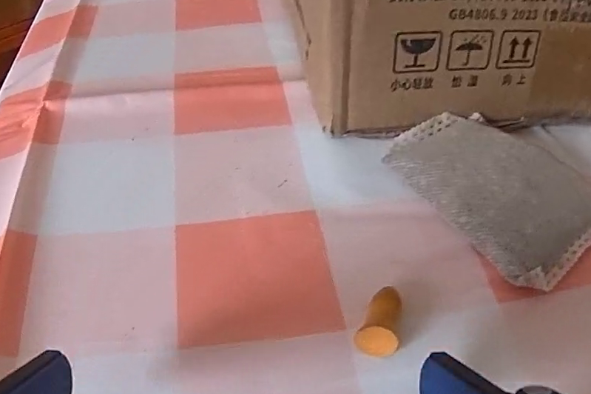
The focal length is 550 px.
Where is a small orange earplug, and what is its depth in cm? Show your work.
Location: (377, 338)
Edges: (375, 356), (379, 290)
Span in the image = sqrt((379 - 375)**2 + (356 - 290)**2) = 66 px
True span ~ 2.1 cm
Distance = focal length * true span / span in the image = 550 * 2.1 / 66 = 17.5 cm
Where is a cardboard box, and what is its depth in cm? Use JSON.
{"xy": [566, 38], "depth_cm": 20.3}
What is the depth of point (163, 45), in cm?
31.2
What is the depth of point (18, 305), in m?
0.187
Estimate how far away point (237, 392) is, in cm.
16.3
